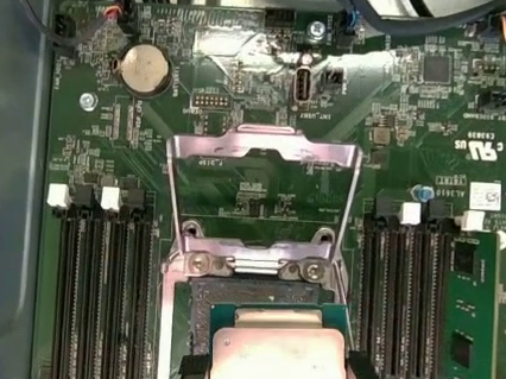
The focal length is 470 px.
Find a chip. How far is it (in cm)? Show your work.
Pixel: (461, 346)
Edges: (459, 363), (462, 335)
Apparent size = √((462 - 459)² + (363 - 335)²) = 28 px
True size ≈ 1.1 cm
Distance from the camera = focal length × true size / apparent size = 470 × 1.1 / 28 = 18.5 cm
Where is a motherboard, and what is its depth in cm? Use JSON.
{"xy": [432, 185], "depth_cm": 19.7}
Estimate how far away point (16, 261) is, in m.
0.182
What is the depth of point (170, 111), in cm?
19.8
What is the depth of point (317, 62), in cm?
19.9
